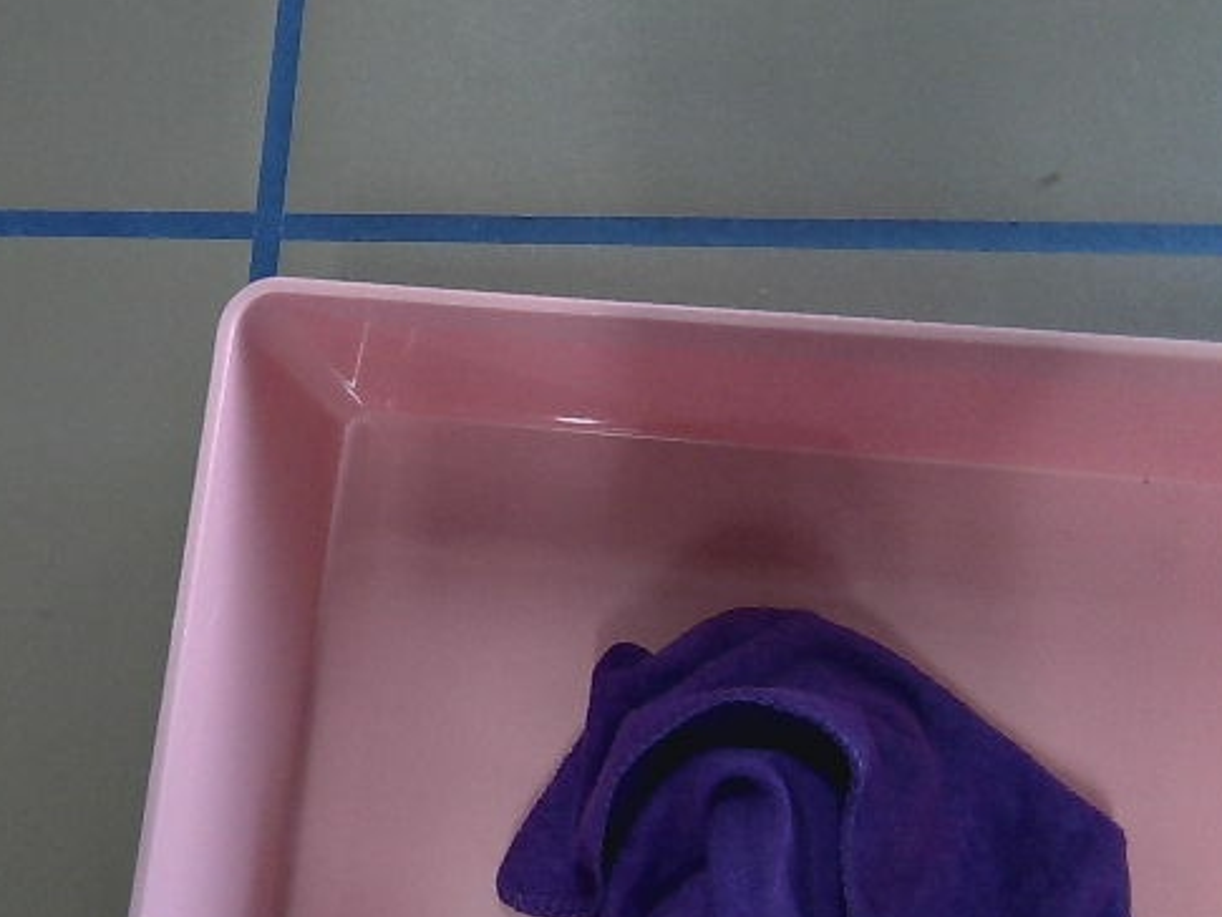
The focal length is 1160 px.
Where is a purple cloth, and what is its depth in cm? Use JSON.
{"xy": [812, 867], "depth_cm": 29.5}
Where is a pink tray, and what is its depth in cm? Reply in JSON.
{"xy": [459, 489], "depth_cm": 38.0}
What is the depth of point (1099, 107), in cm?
38.0
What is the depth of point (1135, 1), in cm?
38.5
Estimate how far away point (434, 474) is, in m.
0.381
